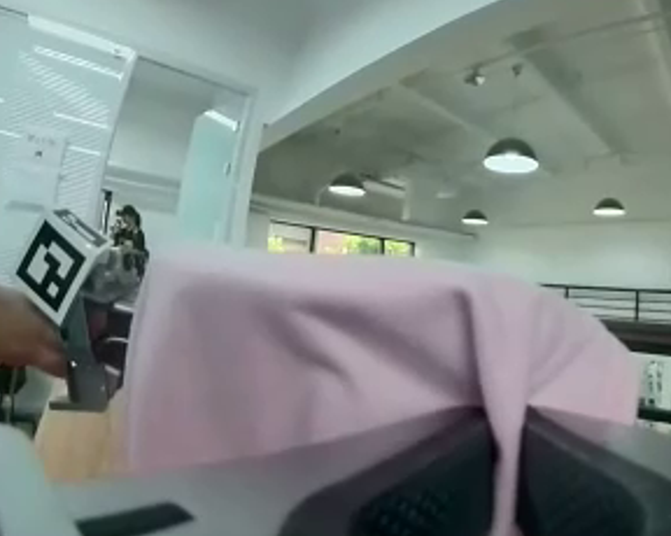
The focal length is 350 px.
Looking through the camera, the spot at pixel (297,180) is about 648 centimetres away.
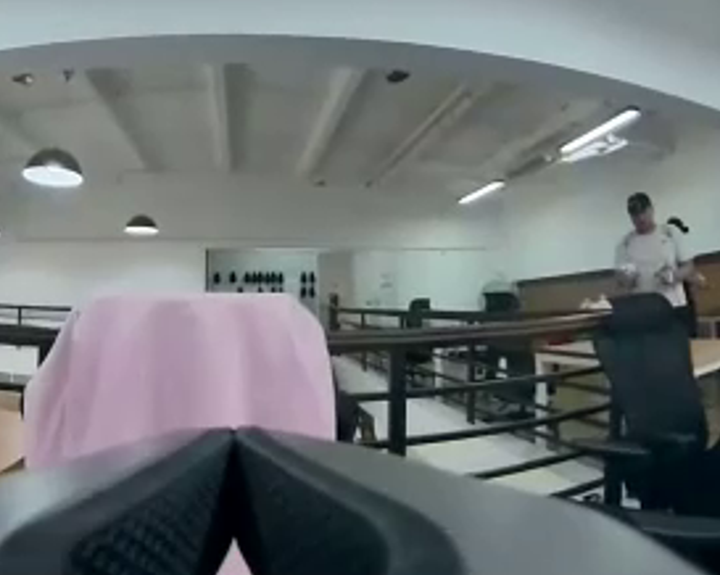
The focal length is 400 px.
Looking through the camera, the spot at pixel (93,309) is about 41 centimetres away.
